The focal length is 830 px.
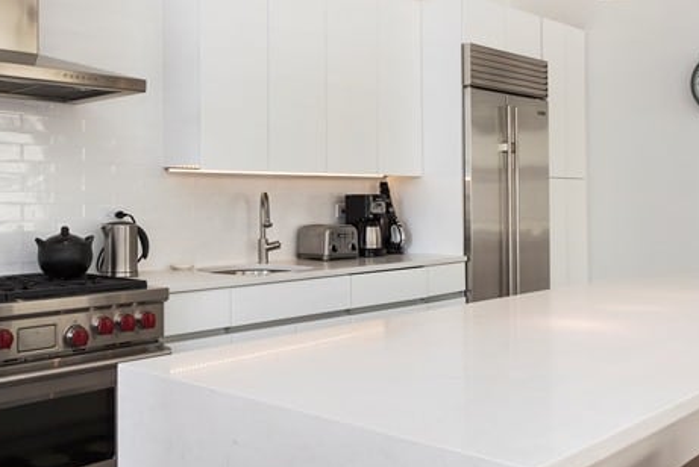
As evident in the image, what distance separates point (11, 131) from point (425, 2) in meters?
2.54

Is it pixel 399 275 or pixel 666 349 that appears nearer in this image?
pixel 666 349

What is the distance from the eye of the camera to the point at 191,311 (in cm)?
329

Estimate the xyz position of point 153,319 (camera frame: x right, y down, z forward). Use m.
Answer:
(-0.74, 0.32, 3.09)

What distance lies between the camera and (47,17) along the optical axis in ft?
11.1

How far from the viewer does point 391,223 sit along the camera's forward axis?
480 centimetres

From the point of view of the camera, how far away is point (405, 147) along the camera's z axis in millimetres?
4728

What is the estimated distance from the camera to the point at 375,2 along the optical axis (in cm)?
449

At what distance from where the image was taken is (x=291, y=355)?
1.80m

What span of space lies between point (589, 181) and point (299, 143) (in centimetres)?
254

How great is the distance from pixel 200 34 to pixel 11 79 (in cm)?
99

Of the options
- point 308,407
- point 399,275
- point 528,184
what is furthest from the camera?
point 528,184

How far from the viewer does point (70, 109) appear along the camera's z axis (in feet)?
11.3

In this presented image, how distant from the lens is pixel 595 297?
2828 millimetres

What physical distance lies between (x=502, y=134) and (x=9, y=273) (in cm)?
286

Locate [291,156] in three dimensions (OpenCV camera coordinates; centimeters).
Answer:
(-28, -37, 401)

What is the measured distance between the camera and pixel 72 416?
2.87 meters

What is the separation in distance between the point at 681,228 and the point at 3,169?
408cm

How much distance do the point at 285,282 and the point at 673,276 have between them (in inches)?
67.0

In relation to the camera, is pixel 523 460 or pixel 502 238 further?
pixel 502 238

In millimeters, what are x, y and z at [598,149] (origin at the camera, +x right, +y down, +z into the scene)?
(1690, -575, 5686)

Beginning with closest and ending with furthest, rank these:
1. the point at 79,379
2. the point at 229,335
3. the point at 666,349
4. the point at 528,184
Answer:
1. the point at 666,349
2. the point at 79,379
3. the point at 229,335
4. the point at 528,184

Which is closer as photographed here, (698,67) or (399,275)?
(399,275)
